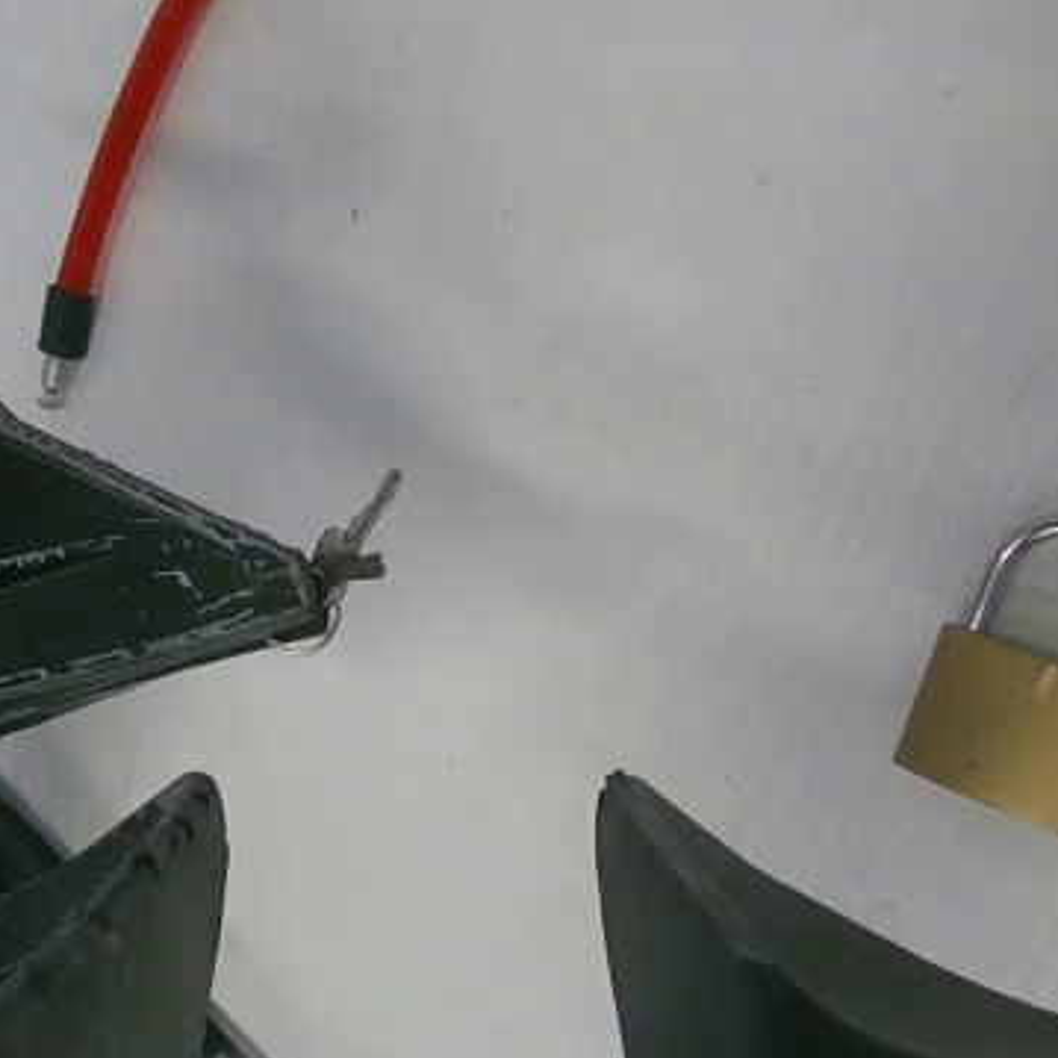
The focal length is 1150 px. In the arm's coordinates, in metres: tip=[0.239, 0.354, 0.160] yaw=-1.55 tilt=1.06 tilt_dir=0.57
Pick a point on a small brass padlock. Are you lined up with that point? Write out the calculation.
Small brass padlock: pixel (1012, 729)
Where the gripper would land if lowered straight down: (856, 728)
Gap right in the image ≈ 0.035 m
Gap up in the image ≈ 0.002 m
Image right, in the arm's axes = (cos(yaw), sin(yaw)) = (cos(-1.55), sin(-1.55)) = (0.021, -1.000)
Image up, in the arm's axes = (-sin(yaw), cos(yaw)) = (1.000, 0.021)
Move = gap right × image right + gap up × image up = 0.035 × (0.021, -1.000) + 0.002 × (1.000, 0.021) = (0.003, -0.035) m
Target = tip + move = (0.239, 0.354) + (0.003, -0.035) = (0.242, 0.319) m
Distance to move = √(0.003² + (-0.035)²) = 0.035 m
Lined up (within 0.02 m)? 0.035 ≥ 0.02, so no
